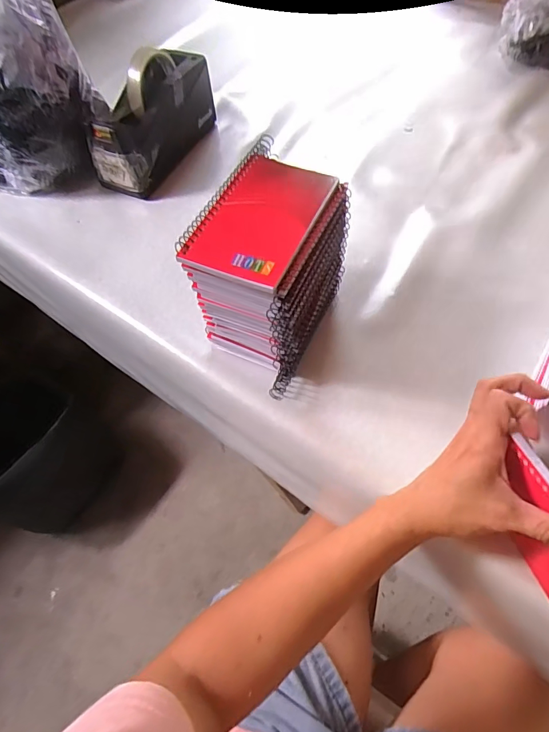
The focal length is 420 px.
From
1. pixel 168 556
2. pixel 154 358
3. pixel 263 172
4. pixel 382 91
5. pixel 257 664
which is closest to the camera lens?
pixel 257 664

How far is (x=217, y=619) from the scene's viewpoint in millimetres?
294

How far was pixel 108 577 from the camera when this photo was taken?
1012mm

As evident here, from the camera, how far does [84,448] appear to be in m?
1.013

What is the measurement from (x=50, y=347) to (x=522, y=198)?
4.126ft

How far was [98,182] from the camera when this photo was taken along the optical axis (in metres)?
0.570

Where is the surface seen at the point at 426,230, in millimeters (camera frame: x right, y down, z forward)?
(180, -161, 497)

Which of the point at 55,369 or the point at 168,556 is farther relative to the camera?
the point at 55,369

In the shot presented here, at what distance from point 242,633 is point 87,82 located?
61.8cm

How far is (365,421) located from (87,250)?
0.388 meters

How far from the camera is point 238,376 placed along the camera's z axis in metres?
0.412

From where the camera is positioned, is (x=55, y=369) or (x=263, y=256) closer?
(x=263, y=256)

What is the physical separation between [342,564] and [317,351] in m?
0.203

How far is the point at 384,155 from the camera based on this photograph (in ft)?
1.898

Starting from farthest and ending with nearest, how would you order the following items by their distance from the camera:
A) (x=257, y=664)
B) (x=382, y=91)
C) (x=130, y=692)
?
(x=382, y=91), (x=257, y=664), (x=130, y=692)

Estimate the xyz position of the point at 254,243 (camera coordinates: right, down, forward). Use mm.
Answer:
(-15, -91, 311)

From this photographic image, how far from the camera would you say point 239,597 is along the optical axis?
0.997 feet

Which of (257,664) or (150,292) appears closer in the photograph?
(257,664)

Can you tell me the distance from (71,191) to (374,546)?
0.567m

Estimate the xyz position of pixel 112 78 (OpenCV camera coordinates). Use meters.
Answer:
(-0.242, -0.428, 0.622)

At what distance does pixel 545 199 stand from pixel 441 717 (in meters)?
0.585

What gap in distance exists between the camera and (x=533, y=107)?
0.607 m

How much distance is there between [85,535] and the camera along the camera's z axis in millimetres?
1087
